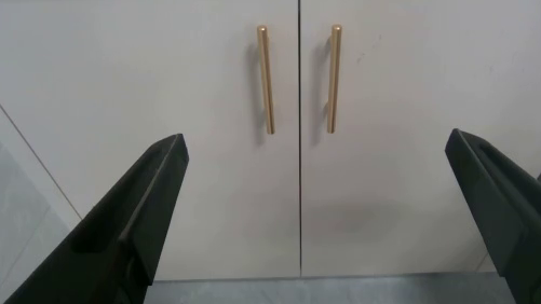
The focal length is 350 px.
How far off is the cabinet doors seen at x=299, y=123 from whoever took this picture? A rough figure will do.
approximately 0.44m
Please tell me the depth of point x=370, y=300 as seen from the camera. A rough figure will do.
approximately 0.76m
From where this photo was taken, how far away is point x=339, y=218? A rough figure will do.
approximately 0.56m
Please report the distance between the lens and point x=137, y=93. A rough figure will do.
approximately 0.42m
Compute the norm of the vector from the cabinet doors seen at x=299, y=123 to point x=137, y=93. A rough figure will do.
approximately 0.19m
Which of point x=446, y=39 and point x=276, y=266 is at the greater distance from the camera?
point x=276, y=266
